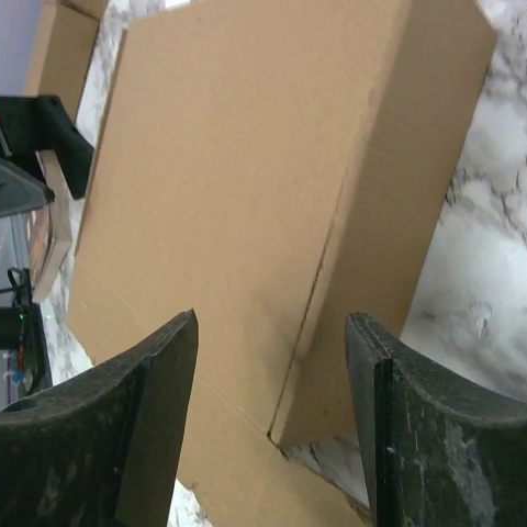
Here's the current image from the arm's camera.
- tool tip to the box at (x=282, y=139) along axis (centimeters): 7
